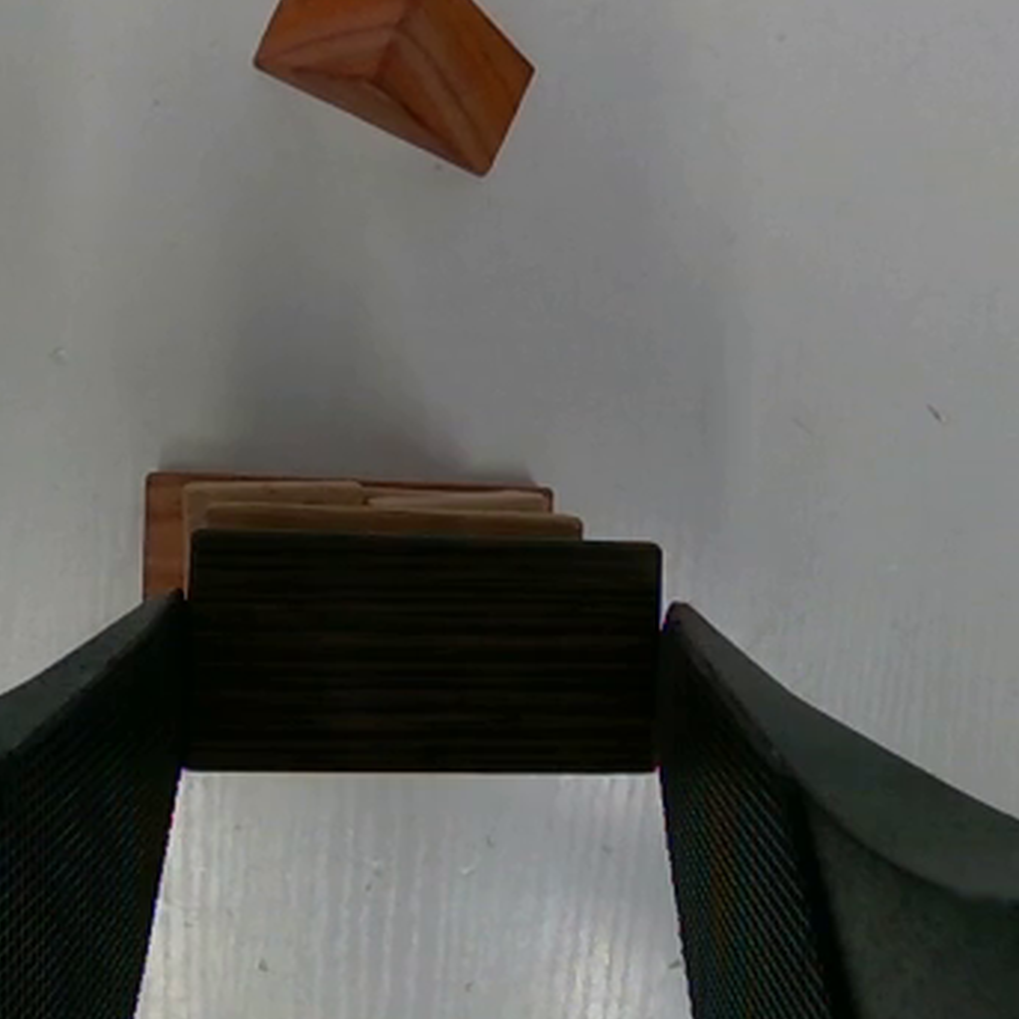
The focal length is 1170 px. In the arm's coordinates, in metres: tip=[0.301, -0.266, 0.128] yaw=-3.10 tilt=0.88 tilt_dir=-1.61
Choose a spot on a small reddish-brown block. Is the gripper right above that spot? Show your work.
Small reddish-brown block: at (384, 37)
Spot straight below the gripper: (422, 626)
Error right in the picture: about -0.004 m
Error up in the picture: about 0.110 m
Picture right, in the arm's axes = (cos(yaw), sin(yaw)) = (cos(-3.10), sin(-3.10)) = (-0.999, -0.042)
Picture up, in the arm's axes = (-sin(yaw), cos(yaw)) = (0.042, -0.999)
Move = error right * picture right + error up * picture up = -0.004 * (-0.999, -0.042) + 0.110 * (0.042, -0.999) = (0.009, -0.110) m
Goal = tip + move = (0.301, -0.266) + (0.009, -0.110) = (0.310, -0.376) m
Length of the move = sqrt(0.009^2 + (-0.110)^2) = 0.110 m
Lined up (within 0.02 m)? 0.110 >= 0.02, so no
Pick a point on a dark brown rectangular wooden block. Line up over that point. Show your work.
Dark brown rectangular wooden block: at (349, 652)
Spot straight below the gripper: (422, 626)
Error right in the picture: about -0.010 m
Error up in the picture: about -0.003 m
Picture right, in the arm's axes = (cos(yaw), sin(yaw)) = (cos(-3.10), sin(-3.10)) = (-0.999, -0.042)
Picture up, in the arm's axes = (-sin(yaw), cos(yaw)) = (0.042, -0.999)
Move = error right * picture right + error up * picture up = -0.010 * (-0.999, -0.042) + (-0.003) * (0.042, -0.999) = (0.010, 0.003) m
Goal = tip + move = (0.301, -0.266) + (0.010, 0.003) = (0.311, -0.263) m
Length of the move = sqrt(0.010^2 + 0.003^2) = 0.010 m
Lined up already (within 0.02 m)? 0.010 < 0.02, so yes
